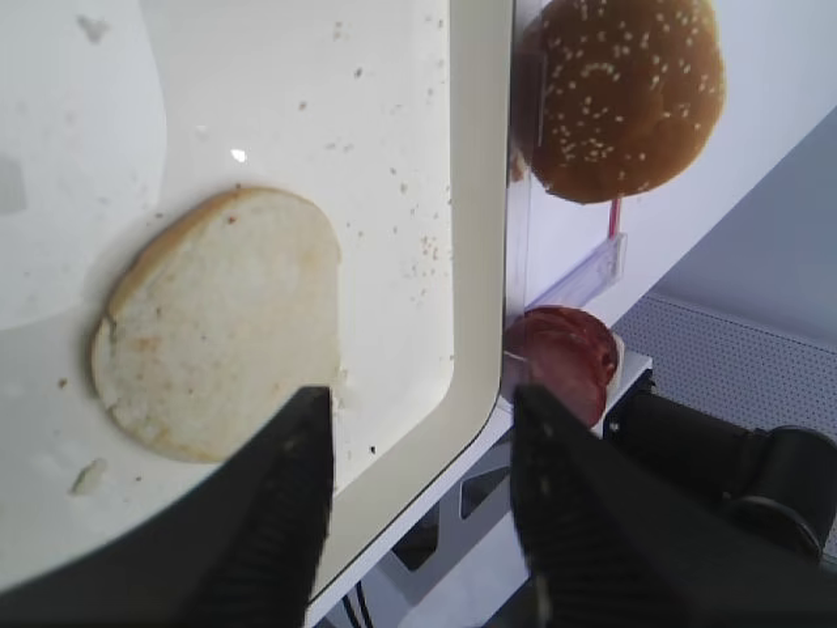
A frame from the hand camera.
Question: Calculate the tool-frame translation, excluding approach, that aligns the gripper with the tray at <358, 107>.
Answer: It's 0.8 in to the left and 1.8 in up.

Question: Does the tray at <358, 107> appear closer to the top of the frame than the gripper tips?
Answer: Yes.

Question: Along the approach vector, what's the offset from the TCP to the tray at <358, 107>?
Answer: 5.2 in.

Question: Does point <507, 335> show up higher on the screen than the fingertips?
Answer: Yes.

